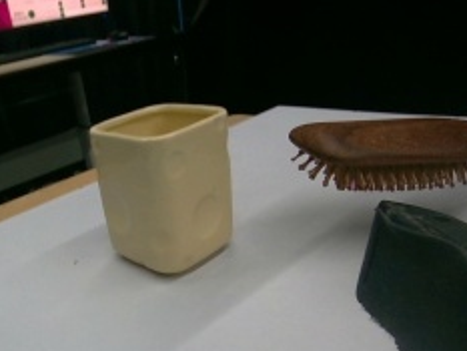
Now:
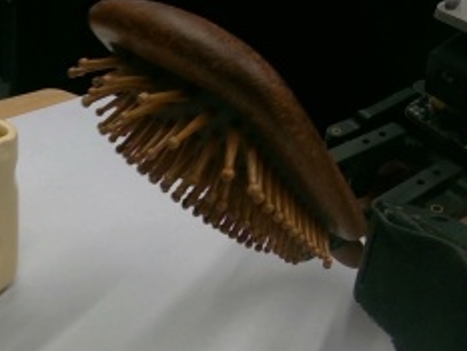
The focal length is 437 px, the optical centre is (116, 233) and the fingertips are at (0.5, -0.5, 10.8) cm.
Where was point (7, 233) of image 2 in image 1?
[223, 194]
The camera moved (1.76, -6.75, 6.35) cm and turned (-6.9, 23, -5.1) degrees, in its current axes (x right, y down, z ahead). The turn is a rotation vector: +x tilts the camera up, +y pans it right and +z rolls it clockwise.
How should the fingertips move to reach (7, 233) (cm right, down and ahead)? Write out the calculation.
In image 1: (223, 194)
Lens distortion: small
Without the rotation = (223, 194) rotated by (6.9, -23, 5.1) degrees = (51, 143)
Disparity in y = 143 - 233 = -90 px
Pixels from centre = 143 - 233 = -90 px
Depth = (focal length * move down - pixels from centre * move ahead) / disparity = (437 * (-6.75) - (-90) * 6.35) / (-90) = (-2949.75 - (-571.5)) / (-90) = -2378.25 / (-90) = 26.4 cm
Right of the camera = (x - centre x) * depth / focal length = (7 - 116) * 26.4 / 437 = -6.6 cm
Down from the camera = (y - centre y) * depth / focal length = (233 - 233) * 26.4 / 437 = 0.0 cm
Offset = (right, down, depth) - fingertips = (-6.6, 0.0, 26.4) - (0.5, -0.5, 10.8) = (-7.1, 0.5, 15.6) cm
Is that point where the fingertips would close? no
